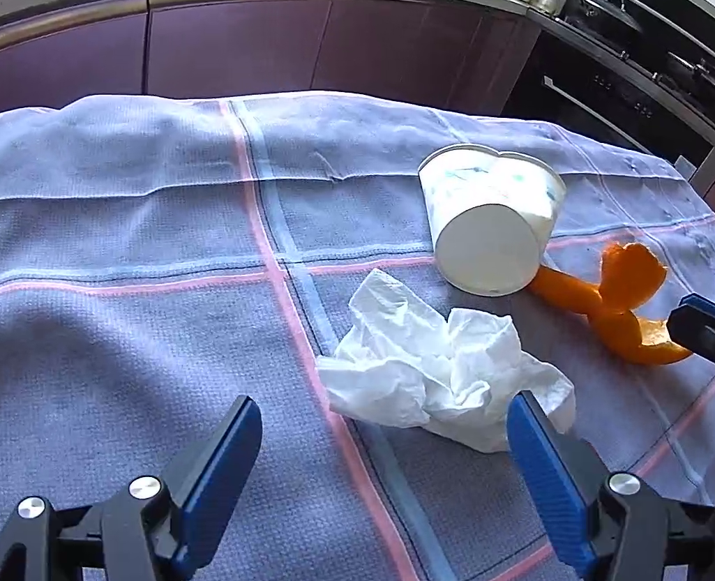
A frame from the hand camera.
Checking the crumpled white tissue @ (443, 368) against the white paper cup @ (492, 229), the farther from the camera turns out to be the white paper cup.
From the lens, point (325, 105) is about 11.2 inches away.
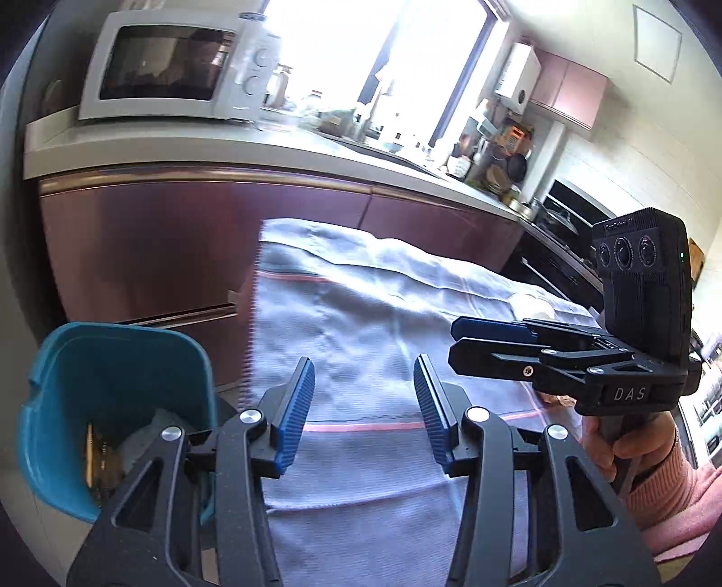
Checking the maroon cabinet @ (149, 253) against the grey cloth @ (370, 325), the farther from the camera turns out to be the maroon cabinet.
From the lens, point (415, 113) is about 57.3 inches away.
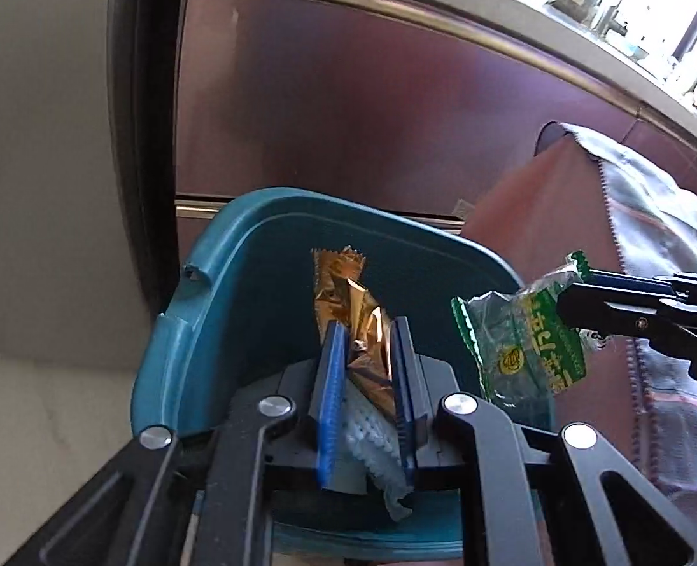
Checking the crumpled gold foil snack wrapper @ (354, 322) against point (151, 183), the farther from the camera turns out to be point (151, 183).
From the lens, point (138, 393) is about 5.6 inches away.
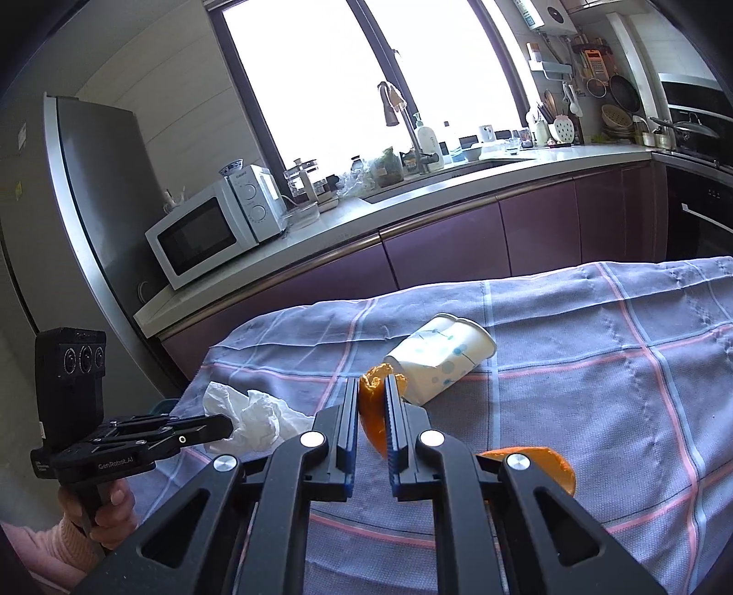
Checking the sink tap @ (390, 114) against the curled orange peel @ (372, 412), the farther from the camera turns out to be the sink tap.
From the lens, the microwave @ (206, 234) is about 30.6 inches away.
